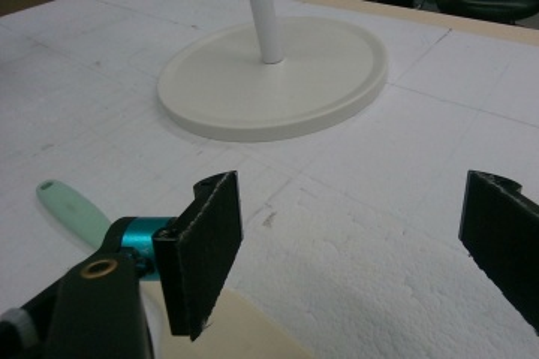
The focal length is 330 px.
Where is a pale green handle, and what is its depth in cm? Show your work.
Pixel: (71, 208)
Endpoints: (63, 223), (83, 197)
Span in pixels = sqrt((83 - 63)^2 + (223 - 197)^2) = 33 px
True span ≈ 1.9 cm
Distance from the camera = focal length * true span / span in pixels = 330 * 1.9 / 33 = 19.0 cm
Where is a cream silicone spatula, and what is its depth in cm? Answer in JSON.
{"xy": [241, 335], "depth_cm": 13.9}
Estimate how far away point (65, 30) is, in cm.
43.4
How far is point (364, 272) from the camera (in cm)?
15.6
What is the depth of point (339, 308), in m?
0.144
